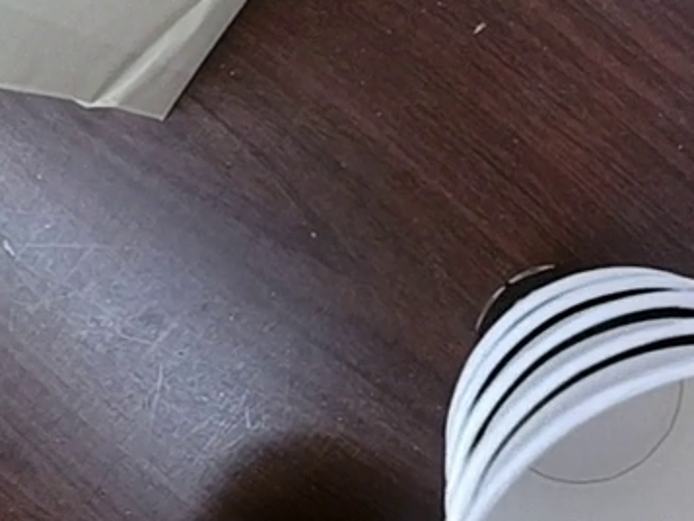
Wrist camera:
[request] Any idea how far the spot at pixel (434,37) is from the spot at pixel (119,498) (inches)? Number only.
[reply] 10.0
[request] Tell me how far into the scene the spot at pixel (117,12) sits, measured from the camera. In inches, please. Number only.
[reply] 6.8
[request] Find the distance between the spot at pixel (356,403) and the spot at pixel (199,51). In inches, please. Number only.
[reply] 6.2
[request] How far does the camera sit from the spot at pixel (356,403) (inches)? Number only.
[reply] 10.8
